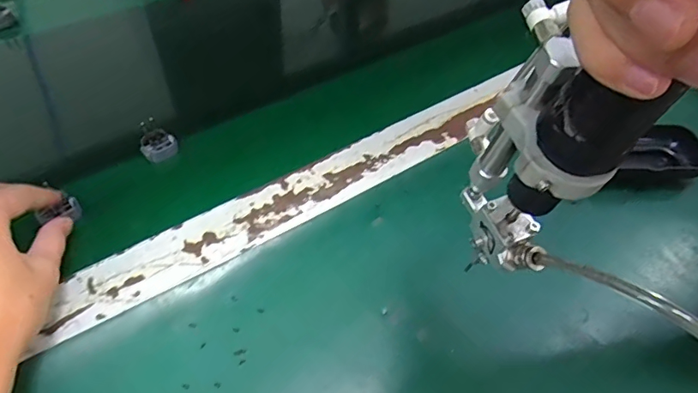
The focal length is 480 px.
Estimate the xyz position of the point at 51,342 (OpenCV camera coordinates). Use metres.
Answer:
(-0.187, 0.092, 0.303)

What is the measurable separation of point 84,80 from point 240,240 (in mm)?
865

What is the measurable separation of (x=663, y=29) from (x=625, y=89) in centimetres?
3.1

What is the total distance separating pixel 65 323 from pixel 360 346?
0.192 meters

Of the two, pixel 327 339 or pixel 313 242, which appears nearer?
pixel 327 339

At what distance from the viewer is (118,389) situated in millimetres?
289

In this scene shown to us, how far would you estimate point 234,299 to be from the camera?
0.328m

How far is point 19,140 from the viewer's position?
40.60 inches

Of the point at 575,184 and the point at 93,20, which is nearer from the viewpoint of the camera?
the point at 575,184

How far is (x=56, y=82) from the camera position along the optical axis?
3.394ft

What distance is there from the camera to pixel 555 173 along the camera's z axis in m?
0.182

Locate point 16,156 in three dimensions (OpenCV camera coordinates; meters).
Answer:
(-0.719, -0.086, 1.045)

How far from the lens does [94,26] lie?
0.934m

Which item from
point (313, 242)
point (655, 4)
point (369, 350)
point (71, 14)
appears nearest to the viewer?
point (655, 4)

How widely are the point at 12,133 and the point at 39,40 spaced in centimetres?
20.7

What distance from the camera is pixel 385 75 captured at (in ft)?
1.865

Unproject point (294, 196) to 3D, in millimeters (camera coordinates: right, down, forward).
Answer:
(-44, 0, 386)

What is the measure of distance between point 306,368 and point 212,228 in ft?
0.415

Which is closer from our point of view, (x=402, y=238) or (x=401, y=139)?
(x=402, y=238)

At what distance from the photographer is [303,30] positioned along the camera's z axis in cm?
114.1

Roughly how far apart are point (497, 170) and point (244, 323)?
0.626ft

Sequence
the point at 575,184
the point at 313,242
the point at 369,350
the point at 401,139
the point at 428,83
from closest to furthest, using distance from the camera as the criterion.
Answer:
the point at 575,184
the point at 369,350
the point at 313,242
the point at 401,139
the point at 428,83

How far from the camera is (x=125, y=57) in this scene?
3.207 feet
